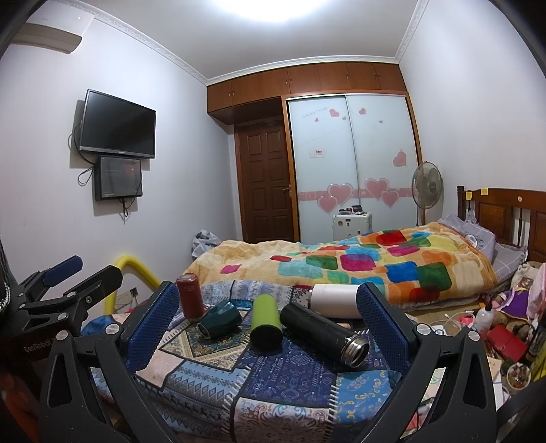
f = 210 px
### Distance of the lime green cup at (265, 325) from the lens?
I'd estimate 363 mm.

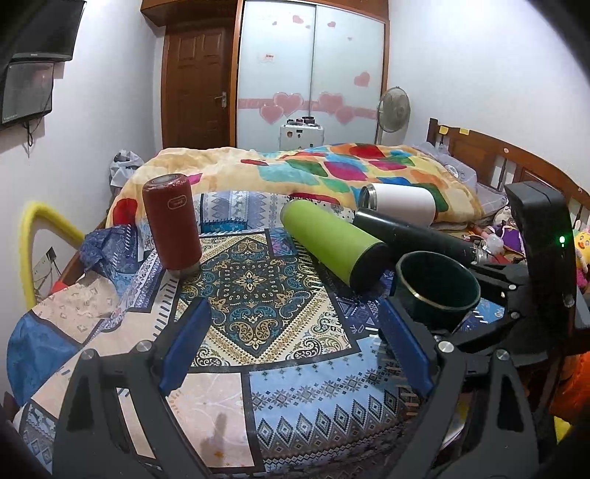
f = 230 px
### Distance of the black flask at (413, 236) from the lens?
I'd estimate 272 mm.

